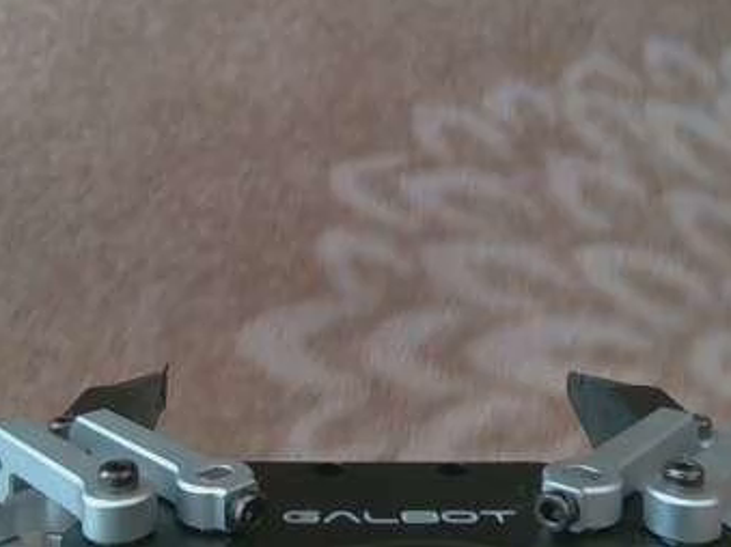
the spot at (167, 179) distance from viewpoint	400 millimeters
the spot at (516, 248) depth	361 millimeters
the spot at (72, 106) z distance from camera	442 millimeters
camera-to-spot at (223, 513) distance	126 millimeters
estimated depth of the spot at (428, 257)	359 millimeters
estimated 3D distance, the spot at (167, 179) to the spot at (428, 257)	133 millimeters
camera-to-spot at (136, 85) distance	453 millimeters
